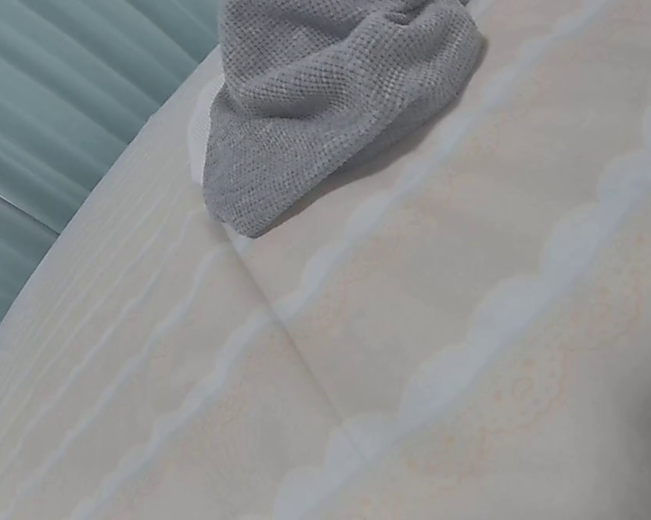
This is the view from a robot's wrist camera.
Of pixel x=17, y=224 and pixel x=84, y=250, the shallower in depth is pixel x=84, y=250.
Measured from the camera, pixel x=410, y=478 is 9.6 cm away.
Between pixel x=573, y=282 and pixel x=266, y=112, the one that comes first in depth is pixel x=573, y=282.
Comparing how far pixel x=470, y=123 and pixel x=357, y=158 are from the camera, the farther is pixel x=357, y=158.
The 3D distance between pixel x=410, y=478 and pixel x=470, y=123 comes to 14.1 cm.
